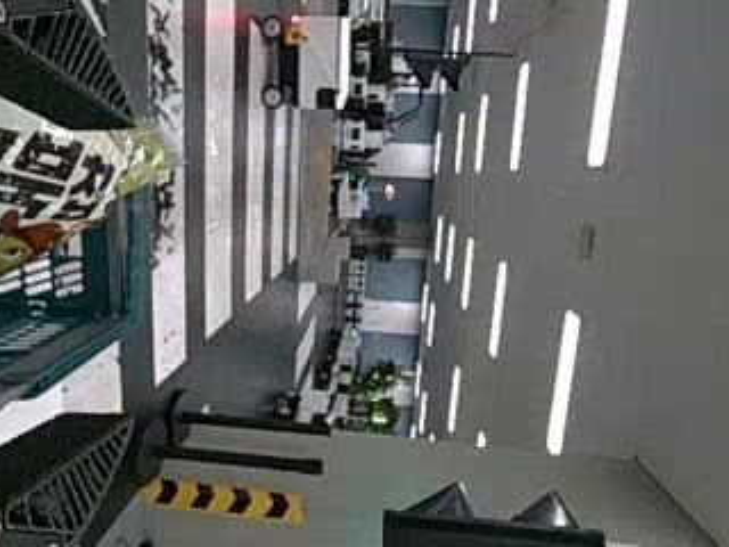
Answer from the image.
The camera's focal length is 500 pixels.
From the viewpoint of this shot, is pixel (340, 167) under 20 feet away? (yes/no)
no
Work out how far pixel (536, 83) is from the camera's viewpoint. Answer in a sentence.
It's 18.5 feet away.
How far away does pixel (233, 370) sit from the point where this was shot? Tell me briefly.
12.7 feet from the camera.
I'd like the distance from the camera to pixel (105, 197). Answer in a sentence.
It's 1.0 feet away.
